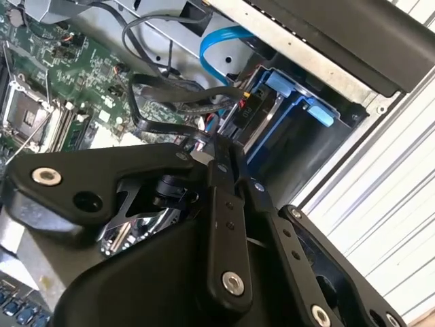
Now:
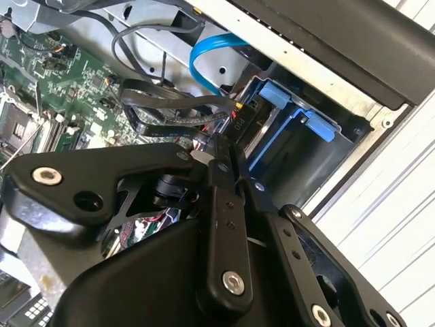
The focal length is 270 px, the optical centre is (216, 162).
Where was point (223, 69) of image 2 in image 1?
[229, 59]
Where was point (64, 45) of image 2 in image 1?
[72, 34]
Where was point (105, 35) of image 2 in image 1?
[113, 24]
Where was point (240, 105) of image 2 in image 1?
[248, 94]
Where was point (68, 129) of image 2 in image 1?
[78, 116]
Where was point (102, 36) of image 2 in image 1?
[110, 25]
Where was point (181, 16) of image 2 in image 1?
[190, 6]
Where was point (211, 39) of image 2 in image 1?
[220, 31]
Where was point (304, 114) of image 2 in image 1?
[305, 101]
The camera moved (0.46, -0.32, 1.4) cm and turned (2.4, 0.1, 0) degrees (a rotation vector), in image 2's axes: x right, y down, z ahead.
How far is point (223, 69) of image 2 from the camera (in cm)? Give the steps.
Same point in image 1: (229, 59)
Lens distortion: small
Without the rotation = (229, 59) rotated by (-2.4, -0.1, 0) degrees = (228, 72)
Shift in x = 228 - 223 = 5 px, too small to triangulate
Depth: about 21.0 cm
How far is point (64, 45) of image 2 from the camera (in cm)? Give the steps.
Same point in image 1: (72, 34)
Lens distortion: small
Without the rotation = (72, 34) rotated by (-2.4, -0.1, 0) degrees = (74, 47)
Shift in x = 74 - 64 = 10 px
Pixels from centre = 74 - 216 = -142 px
Depth = (focal length * move right - pixels from centre * move ahead) / shift = (270 * 0.46 - (-142) * 1.4) / 10 = (124.2 - (-198.8)) / 10 = 323 / 10 = 32.3 cm
